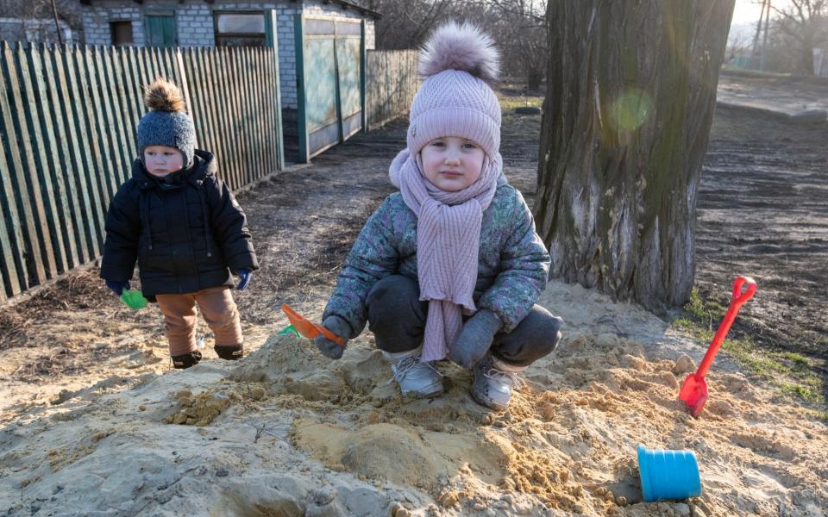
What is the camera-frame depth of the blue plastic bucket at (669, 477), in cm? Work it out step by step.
Opposite edges: (638, 473), (699, 473)
Physical size parallel to the image plane: about 21.0 cm
Size in pixels = 699 - 638 = 61 px
Focal length: about 630 px
Distance from the camera = focal length * physical size / size in pixels = 630 * 21.0 / 61 = 216.9 cm
